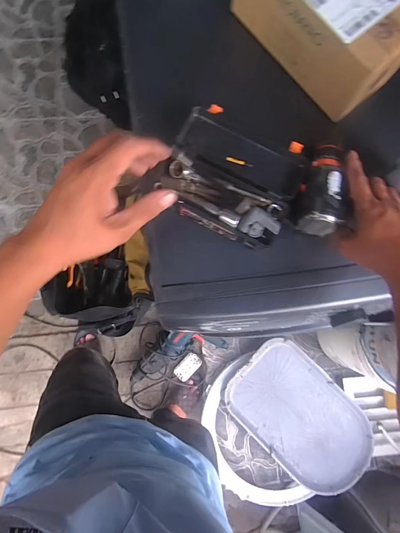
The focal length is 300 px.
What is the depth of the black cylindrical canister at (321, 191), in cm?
39.9
